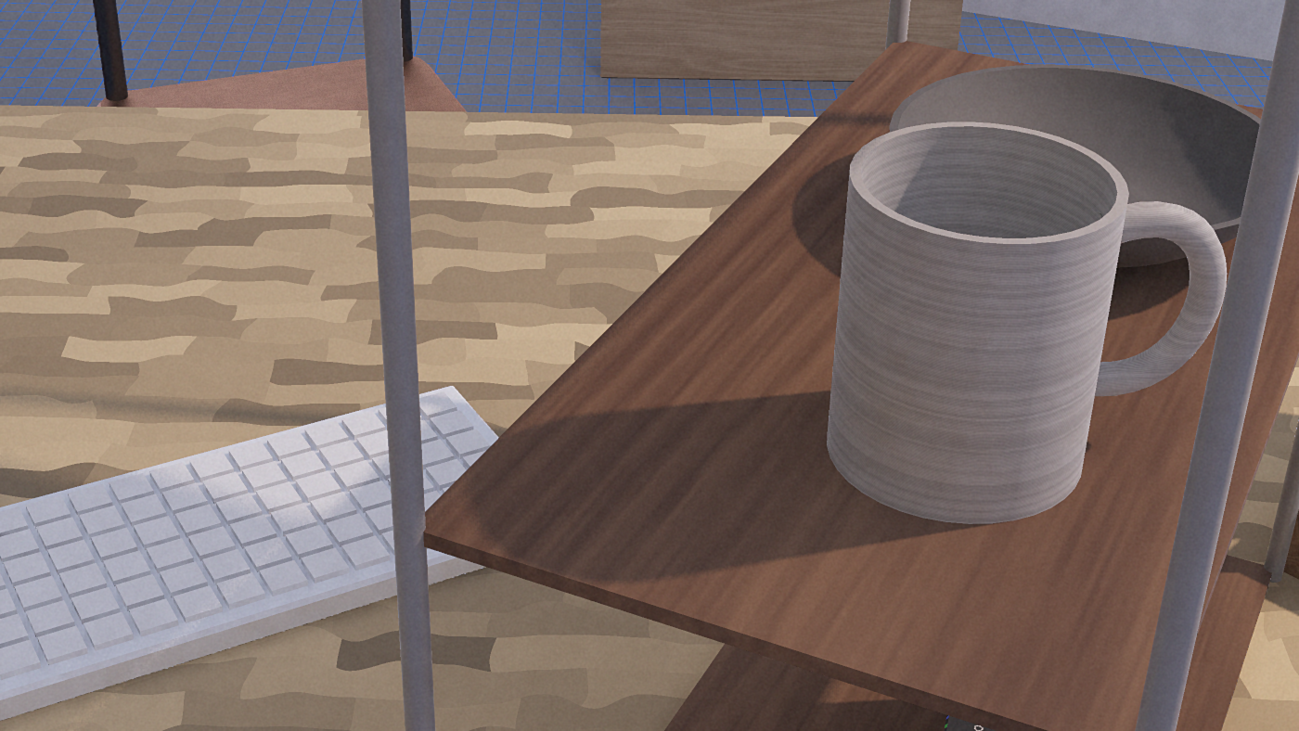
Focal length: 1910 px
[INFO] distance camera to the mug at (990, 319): 19.2 inches
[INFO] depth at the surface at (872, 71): 31.1 inches
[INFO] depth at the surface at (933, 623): 19.1 inches
